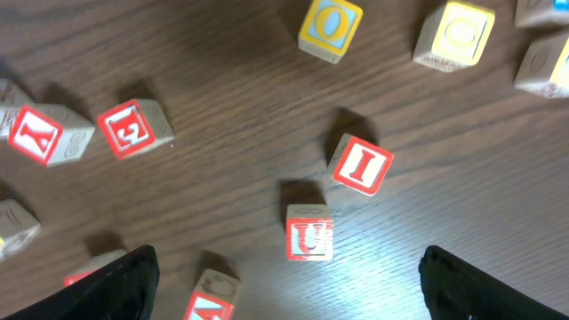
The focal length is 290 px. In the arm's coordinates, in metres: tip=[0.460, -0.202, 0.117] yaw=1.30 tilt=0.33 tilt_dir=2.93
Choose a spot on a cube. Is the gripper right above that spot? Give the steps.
Cube: at (457, 27)
Where the gripper would land: (288, 185)
Error right in the image ≈ 0.097 m
Error up in the image ≈ 0.102 m
Image right, in the arm's axes = (cos(yaw), sin(yaw)) = (cos(1.30), sin(1.30)) = (0.267, 0.964)
Image up, in the arm's axes = (-sin(yaw), cos(yaw)) = (-0.964, 0.267)
Move = error right × image right + error up × image up = 0.097 × (0.267, 0.964) + 0.102 × (-0.964, 0.267) = (-0.072, 0.121) m
Goal = tip + move = (0.460, -0.202) + (-0.072, 0.121) = (0.388, -0.081) m
Length of the move = √((-0.072)² + 0.121²) = 0.141 m
Lined up (within 0.02 m)? 0.141 ≥ 0.02, so no
